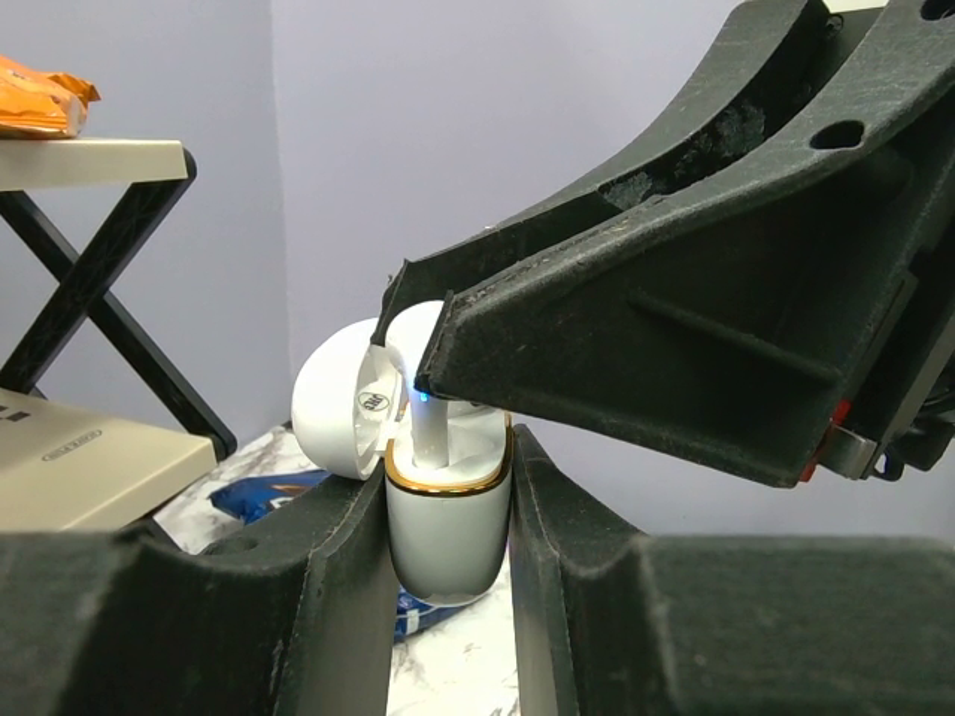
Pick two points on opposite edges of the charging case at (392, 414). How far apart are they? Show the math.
Real size ≈ 5.0 cm
Opposite edges: (333, 335), (501, 562)
Size in pixels = sqrt((501 - 333)^2 + (562 - 335)^2) = 282 px
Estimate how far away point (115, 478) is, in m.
0.371
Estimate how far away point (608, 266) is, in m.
0.094
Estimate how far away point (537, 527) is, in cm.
8.3
